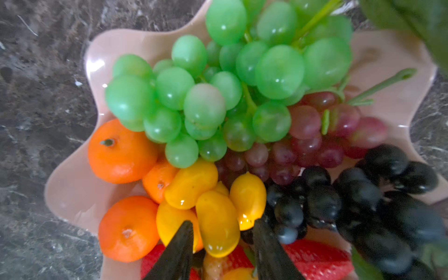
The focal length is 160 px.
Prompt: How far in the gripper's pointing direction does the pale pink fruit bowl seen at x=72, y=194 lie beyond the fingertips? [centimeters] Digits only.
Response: 2.2

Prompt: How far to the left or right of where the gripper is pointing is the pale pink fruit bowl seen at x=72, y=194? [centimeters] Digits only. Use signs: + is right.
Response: -10.6

